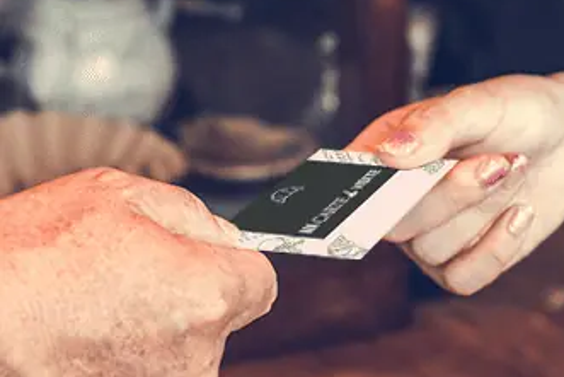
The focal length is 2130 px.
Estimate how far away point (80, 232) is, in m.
0.809
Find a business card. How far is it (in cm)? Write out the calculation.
Position in the image: (336, 205)
Endpoints: (241, 232), (455, 162)
Span in pixels = sqrt((455 - 241)**2 + (232 - 162)**2) = 225 px
True span ~ 9.3 cm
Depth = focal length * true span / span in pixels = 2130 * 9.3 / 225 = 88.0 cm
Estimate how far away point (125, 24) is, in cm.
124.9
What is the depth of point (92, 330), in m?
0.801
